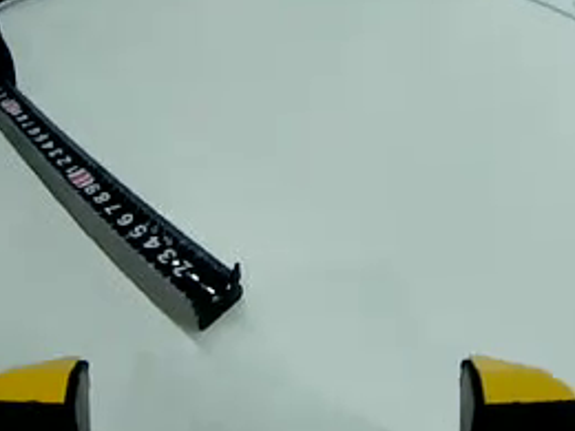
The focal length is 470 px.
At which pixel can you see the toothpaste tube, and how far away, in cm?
I'd need a view that shows the toothpaste tube, and this one doesn't.
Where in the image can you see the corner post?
I don't see a corner post.
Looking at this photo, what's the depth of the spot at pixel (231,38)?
33.2 cm
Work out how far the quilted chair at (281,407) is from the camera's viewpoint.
There isn't a quilted chair in this view.
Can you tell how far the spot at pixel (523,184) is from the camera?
24.4 cm
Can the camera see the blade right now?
yes
